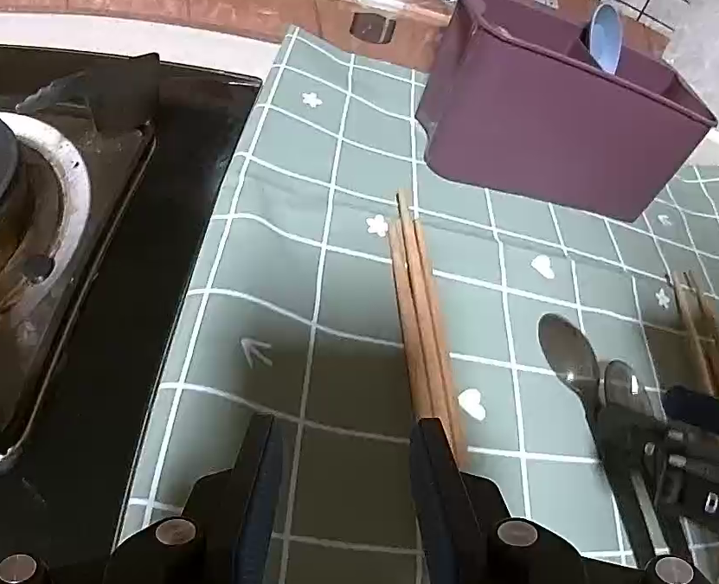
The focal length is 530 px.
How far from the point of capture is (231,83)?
33.1 centimetres

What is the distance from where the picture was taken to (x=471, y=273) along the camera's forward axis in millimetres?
283

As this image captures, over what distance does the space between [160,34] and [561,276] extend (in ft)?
1.13

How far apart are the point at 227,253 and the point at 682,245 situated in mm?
350

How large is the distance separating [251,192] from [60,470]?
164 millimetres

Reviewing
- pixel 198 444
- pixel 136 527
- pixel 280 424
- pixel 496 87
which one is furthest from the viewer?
pixel 496 87

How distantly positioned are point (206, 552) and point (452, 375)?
176mm

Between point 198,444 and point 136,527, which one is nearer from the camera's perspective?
point 136,527

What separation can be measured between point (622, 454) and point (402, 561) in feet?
0.40

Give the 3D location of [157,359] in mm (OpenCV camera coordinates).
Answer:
(-80, 27, 199)

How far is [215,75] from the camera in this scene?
13.10 inches

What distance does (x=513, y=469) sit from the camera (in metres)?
0.22

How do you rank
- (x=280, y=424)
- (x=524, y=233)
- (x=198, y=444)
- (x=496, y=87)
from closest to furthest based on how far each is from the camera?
(x=198, y=444), (x=280, y=424), (x=496, y=87), (x=524, y=233)

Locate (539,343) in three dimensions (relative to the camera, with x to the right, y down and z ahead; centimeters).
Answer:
(9.4, 2.7, 26.6)

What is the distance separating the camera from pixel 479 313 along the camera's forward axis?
267 millimetres

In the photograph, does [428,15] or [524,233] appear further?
[428,15]

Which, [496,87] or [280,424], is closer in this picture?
[280,424]

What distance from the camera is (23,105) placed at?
203 millimetres

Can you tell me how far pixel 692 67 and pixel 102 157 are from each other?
0.48 m

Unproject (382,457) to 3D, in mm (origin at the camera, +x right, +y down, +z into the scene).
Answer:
(10, 66, 205)

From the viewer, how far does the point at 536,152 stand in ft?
1.03

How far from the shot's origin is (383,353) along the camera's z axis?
0.24 metres

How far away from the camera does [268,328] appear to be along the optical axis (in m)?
0.22
